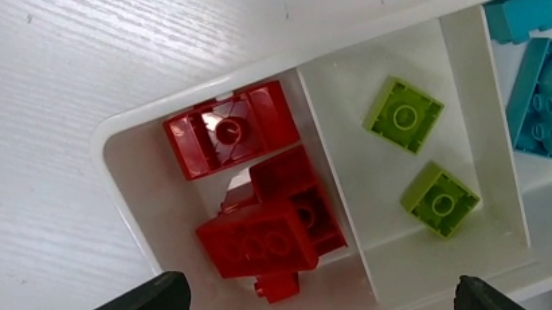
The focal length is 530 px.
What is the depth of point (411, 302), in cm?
27.0
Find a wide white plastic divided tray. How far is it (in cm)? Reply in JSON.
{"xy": [551, 223], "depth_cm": 29.8}
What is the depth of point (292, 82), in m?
0.278
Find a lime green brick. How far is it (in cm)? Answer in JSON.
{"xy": [437, 199], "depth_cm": 30.4}
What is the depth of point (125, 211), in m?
0.214
